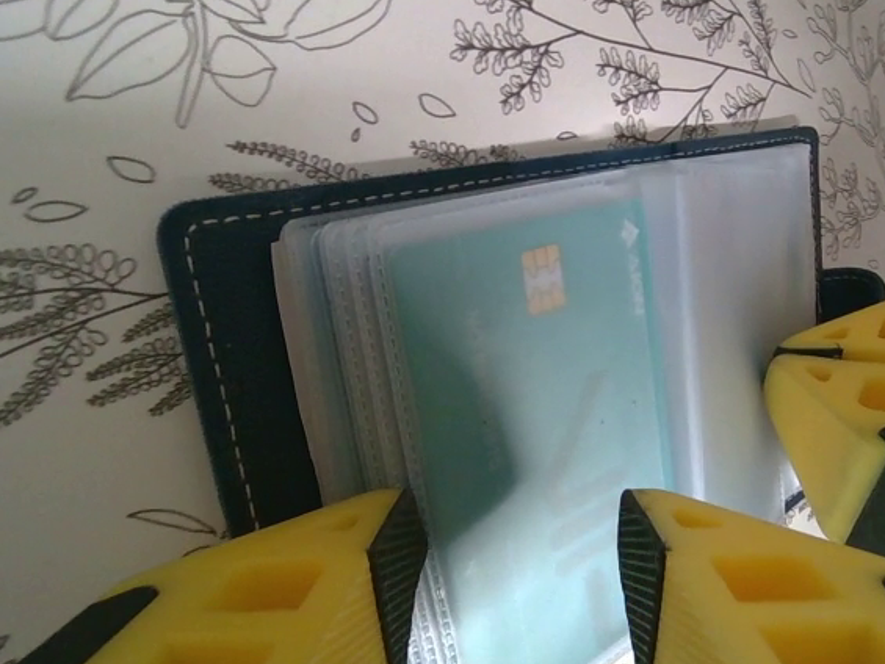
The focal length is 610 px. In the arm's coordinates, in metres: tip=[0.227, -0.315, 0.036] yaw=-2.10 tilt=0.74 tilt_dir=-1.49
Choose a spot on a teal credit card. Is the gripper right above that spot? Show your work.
Teal credit card: at (533, 371)
Spot straight below the gripper: (477, 494)
Gap right in the picture ≈ 0.012 m
Gap up in the picture ≈ 0.020 m
Picture right, in the arm's axes = (cos(yaw), sin(yaw)) = (cos(-2.10), sin(-2.10)) = (-0.505, -0.863)
Picture up, in the arm's axes = (-sin(yaw), cos(yaw)) = (0.863, -0.505)
Move = gap right × picture right + gap up × picture up = 0.012 × (-0.505, -0.863) + 0.020 × (0.863, -0.505) = (0.011, -0.020) m
Goal = tip + move = (0.227, -0.315) + (0.011, -0.020) = (0.238, -0.335) m
Length of the move = √(0.011² + (-0.020)²) = 0.023 m
Lined up (within 0.02 m)? 0.023 ≥ 0.02, so no
